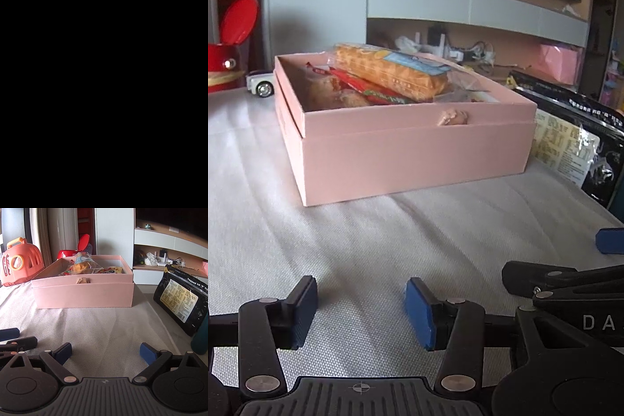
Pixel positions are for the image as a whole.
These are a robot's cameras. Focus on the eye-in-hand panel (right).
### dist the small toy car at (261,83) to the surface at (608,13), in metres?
The distance is about 2.782 metres.

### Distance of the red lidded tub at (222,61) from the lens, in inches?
The camera is 30.6 inches from the red lidded tub at (222,61).

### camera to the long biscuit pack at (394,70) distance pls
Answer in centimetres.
About 24.8 centimetres.

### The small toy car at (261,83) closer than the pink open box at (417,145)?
no

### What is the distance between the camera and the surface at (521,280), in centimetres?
Estimated at 17.0 centimetres.

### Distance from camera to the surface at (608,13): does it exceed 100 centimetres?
yes

